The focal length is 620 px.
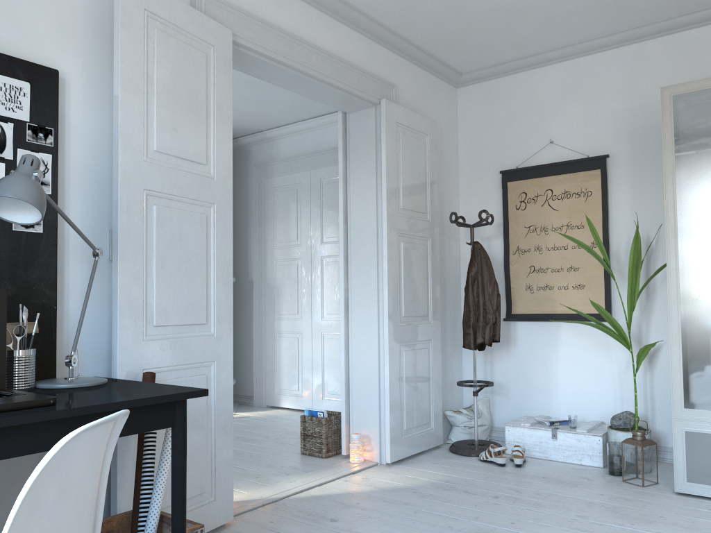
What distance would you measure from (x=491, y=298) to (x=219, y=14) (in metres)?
2.46

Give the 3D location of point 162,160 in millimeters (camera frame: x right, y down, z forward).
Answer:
(-802, -488, 2563)

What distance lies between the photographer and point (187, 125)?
2689 millimetres

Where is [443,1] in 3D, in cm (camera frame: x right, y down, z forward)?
(52, -165, 366)

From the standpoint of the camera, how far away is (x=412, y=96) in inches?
174

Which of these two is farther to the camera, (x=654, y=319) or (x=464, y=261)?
(x=464, y=261)

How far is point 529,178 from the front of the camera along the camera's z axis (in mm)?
4513

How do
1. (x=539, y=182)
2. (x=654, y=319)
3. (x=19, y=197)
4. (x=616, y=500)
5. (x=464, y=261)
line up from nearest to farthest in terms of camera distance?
(x=19, y=197) < (x=616, y=500) < (x=654, y=319) < (x=539, y=182) < (x=464, y=261)

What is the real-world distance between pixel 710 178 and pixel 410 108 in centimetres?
344

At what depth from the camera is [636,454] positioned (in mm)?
3411

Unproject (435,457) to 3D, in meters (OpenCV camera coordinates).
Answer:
(0.53, 1.20, 4.11)

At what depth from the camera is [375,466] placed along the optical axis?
387cm

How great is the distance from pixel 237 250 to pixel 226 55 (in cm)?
385

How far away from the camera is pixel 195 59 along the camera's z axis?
2.74 m

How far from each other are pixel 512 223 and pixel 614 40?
139 cm

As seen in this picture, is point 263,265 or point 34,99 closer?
point 34,99

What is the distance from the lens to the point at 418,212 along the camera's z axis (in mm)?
4259

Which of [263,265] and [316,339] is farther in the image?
[263,265]

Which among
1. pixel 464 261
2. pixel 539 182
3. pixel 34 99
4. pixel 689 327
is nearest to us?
pixel 34 99

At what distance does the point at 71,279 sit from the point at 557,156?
3.39m

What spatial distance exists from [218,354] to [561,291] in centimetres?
261

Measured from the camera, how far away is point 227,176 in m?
2.91

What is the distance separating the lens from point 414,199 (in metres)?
4.21
